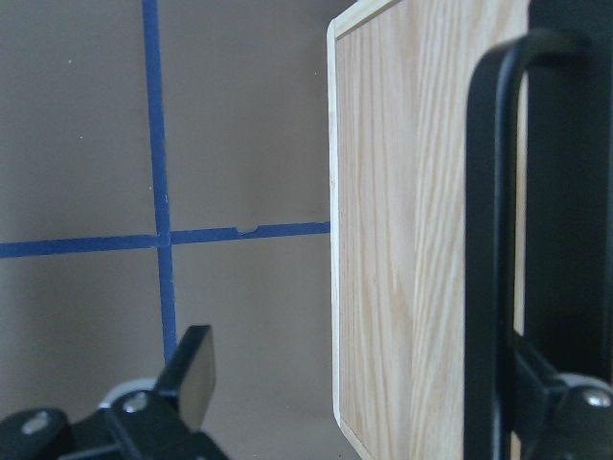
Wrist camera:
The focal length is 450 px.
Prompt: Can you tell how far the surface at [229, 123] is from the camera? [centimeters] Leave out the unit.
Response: 33.1

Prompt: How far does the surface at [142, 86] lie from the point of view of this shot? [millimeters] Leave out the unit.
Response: 308

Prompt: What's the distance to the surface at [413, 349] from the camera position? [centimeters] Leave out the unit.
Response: 26.4

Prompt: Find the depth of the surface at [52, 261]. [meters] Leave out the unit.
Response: 0.305

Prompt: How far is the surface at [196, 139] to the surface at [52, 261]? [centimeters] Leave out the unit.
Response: 12.9

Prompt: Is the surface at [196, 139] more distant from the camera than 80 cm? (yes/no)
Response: no

